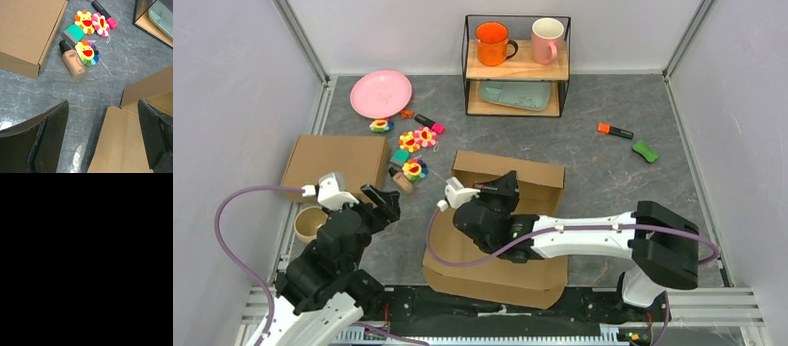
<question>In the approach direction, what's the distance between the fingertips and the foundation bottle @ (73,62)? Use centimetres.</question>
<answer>Approximately 17.1 centimeters</answer>
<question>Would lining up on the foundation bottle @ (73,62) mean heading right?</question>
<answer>No</answer>
